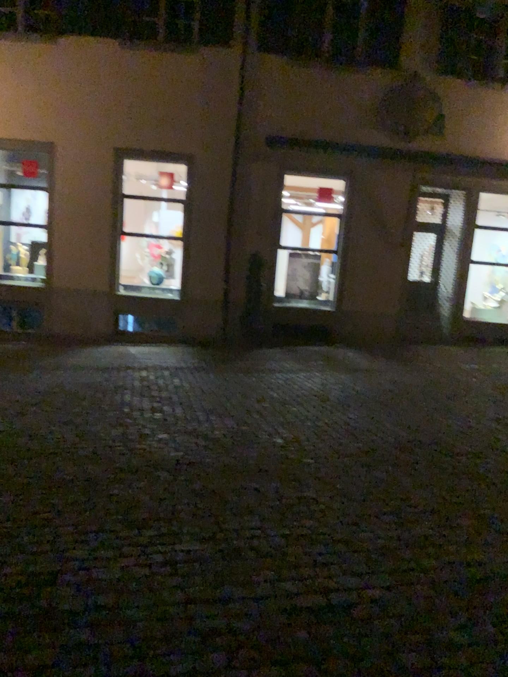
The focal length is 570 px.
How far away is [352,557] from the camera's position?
3186 mm

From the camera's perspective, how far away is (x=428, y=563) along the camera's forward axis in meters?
3.14

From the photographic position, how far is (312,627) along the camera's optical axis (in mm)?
2557

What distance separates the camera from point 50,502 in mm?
3855

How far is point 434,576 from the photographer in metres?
3.00

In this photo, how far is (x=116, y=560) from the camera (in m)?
3.08

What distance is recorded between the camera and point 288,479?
447 cm

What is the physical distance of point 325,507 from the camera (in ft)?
12.8

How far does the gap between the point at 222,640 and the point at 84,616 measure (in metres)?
0.65

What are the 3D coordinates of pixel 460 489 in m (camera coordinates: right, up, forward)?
(1.58, -1.20, 4.31)

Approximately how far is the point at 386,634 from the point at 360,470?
219 cm

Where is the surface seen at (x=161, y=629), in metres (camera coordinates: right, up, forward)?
(-0.40, -1.31, 2.49)

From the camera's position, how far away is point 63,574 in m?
2.93

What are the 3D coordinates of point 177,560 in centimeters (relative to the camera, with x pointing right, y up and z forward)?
(-42, -126, 311)
